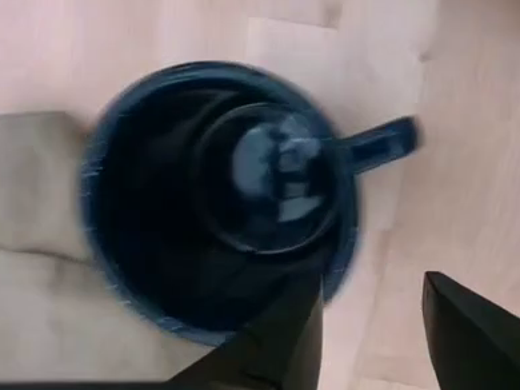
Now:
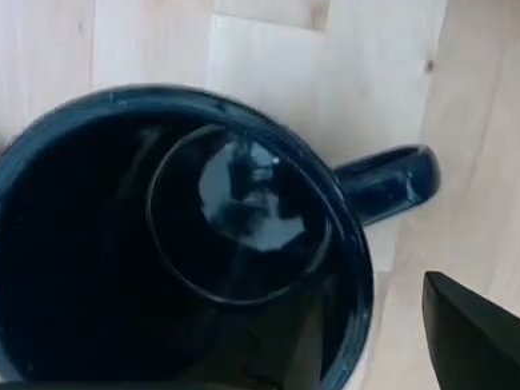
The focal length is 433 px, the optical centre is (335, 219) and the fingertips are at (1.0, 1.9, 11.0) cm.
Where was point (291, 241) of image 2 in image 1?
[307, 213]
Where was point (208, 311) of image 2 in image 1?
[240, 253]
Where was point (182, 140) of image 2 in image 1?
[226, 114]
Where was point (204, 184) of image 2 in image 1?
[237, 156]
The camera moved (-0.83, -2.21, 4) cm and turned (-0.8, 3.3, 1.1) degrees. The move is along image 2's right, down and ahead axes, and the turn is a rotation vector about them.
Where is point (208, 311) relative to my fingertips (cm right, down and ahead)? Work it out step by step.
Match in image 1: (240, 253)
Lens distortion: small
Without the rotation = (240, 253) rotated by (0.8, -3.3, -1.1) degrees = (214, 249)
Parallax in y = 249 − 311 = -62 px
Pixels from centre = 249 − 219 = 30 px
Depth = (focal length × move down − pixels from centre × move ahead) ÷ parallax = (433 × (-2.21) − 30 × 4) ÷ (-62) = (-956.93 − 120) ÷ (-62) = -1076.93 ÷ (-62) = 17.4 cm
Right of the camera = (x − centre x) × depth ÷ focal length = (208 − 335) × 17.4 ÷ 433 = -5.1 cm
Down from the camera = (y − centre y) × depth ÷ focal length = (311 − 219) × 17.4 ÷ 433 = 3.7 cm
From the fingertips = (right, down, depth) − fingertips = (-5.1, 3.7, 17.4) − (1.0, 1.9, 11.0) = (-6.1, 1.8, 6.4) cm
Is that point where the fingertips would close? no
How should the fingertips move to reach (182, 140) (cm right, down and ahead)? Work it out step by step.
Match in image 1: (226, 114)
Lens distortion: small
Without the rotation = (226, 114) rotated by (0.8, -3.3, -1.1) degrees = (197, 108)
Parallax in y = 108 − 140 = -32 px
Pixels from centre = 108 − 219 = -111 px
Depth = (focal length × move down − pixels from centre × move ahead) ÷ parallax = (433 × (-2.21) − (-111) × 4) ÷ (-32) = (-956.93 − (-444)) ÷ (-32) = -512.93 ÷ (-32) = 16.0 cm
Right of the camera = (x − centre x) × depth ÷ focal length = (182 − 335) × 16.0 ÷ 433 = -5.7 cm
Down from the camera = (y − centre y) × depth ÷ focal length = (140 − 219) × 16.0 ÷ 433 = -2.9 cm
From the fingertips = (right, down, depth) − fingertips = (-5.7, -2.9, 16.0) − (1.0, 1.9, 11.0) = (-6.7, -4.8, 5.0) cm
Is that point where the fingertips would close? no
